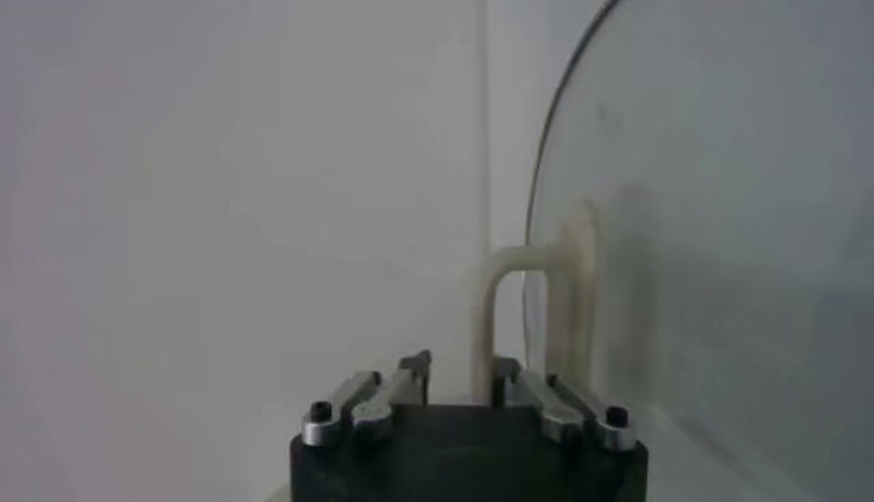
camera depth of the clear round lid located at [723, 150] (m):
0.13
